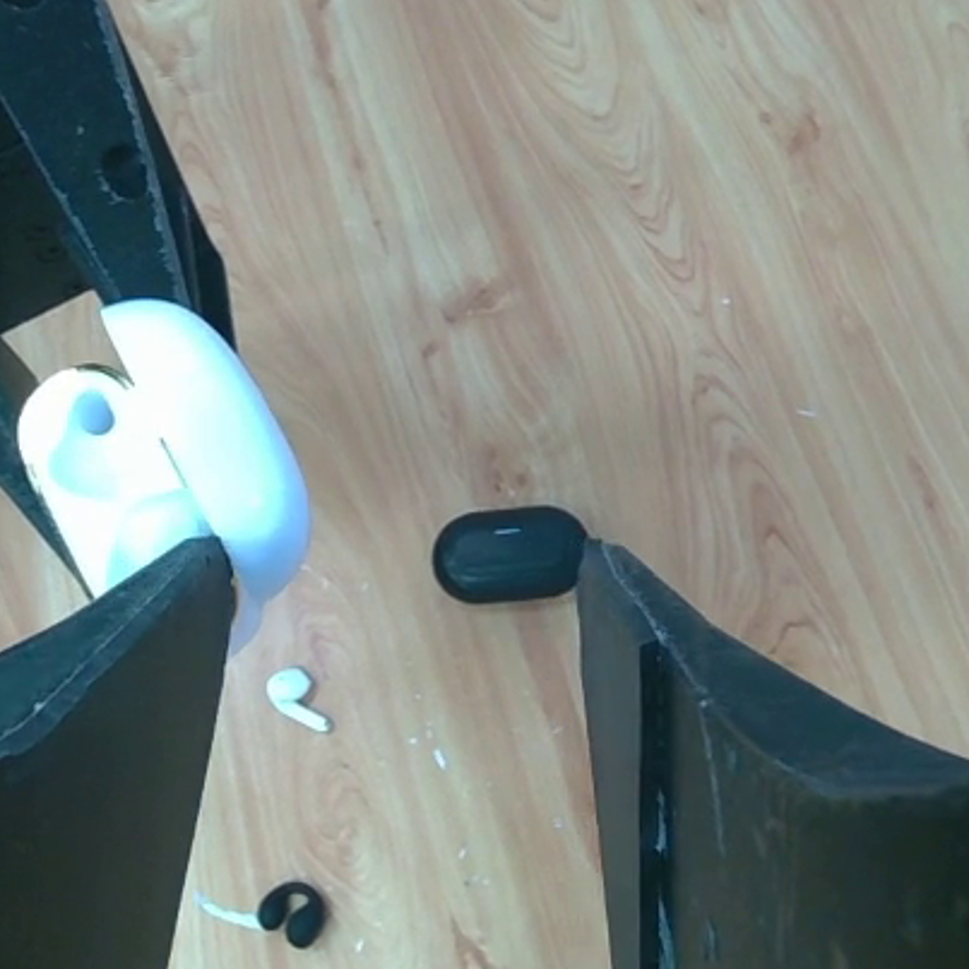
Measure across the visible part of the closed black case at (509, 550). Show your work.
True size ≈ 3.8 cm
Opposite edges: (506, 511), (515, 602)
Size in pixels = √((515 − 506)² + (602 − 511)²) = 91 px
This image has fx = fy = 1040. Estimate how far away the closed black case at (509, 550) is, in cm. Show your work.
Depth = focal length × true size / size in pixels = 1040 × 3.8 / 91 = 43.4 cm
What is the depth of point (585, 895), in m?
0.406
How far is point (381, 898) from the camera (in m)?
0.416
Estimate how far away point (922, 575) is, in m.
0.429
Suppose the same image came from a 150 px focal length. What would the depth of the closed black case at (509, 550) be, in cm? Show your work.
Depth = focal length × true size / size in pixels = 150 × 3.8 / 91 = 6.3 cm
